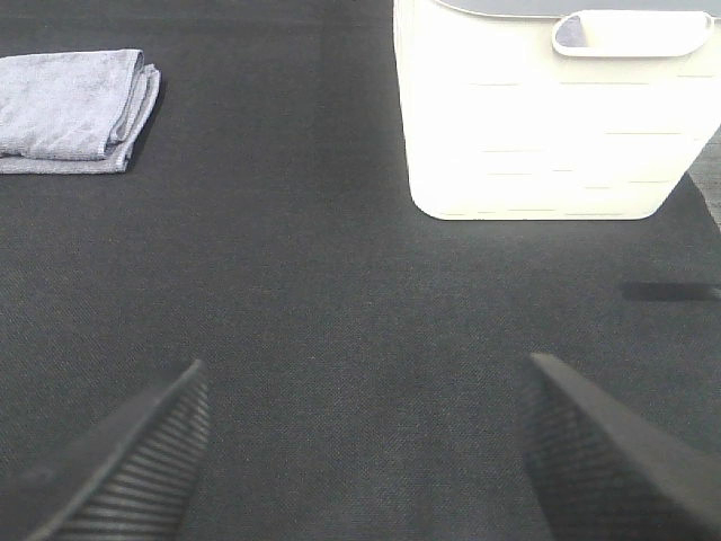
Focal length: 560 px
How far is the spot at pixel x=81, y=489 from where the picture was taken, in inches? 2.8 inches
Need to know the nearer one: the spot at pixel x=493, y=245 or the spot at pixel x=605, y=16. the spot at pixel x=605, y=16
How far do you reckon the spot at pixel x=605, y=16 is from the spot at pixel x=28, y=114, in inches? 19.3 inches
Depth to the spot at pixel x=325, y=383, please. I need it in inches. 14.8 inches
